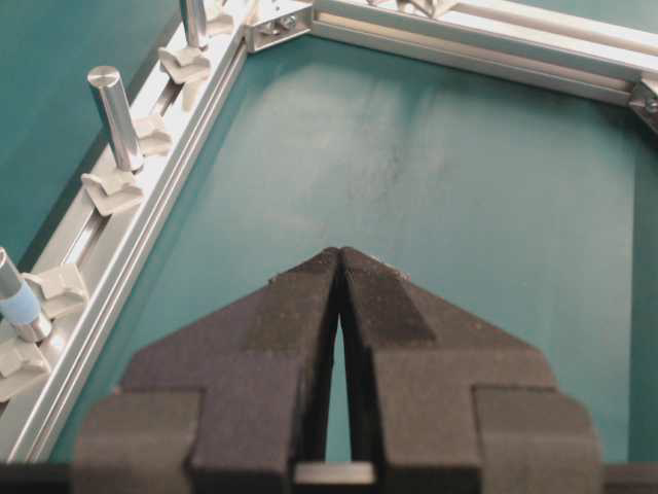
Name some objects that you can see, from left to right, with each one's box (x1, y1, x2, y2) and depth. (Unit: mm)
1. metal corner bracket: [0, 0, 658, 462]; 344 mm
2. silver metal rod: [87, 66, 144, 172]; 239 mm
3. silver metal rod: [180, 0, 208, 48]; 303 mm
4. aluminum extrusion rail: [312, 0, 658, 132]; 339 mm

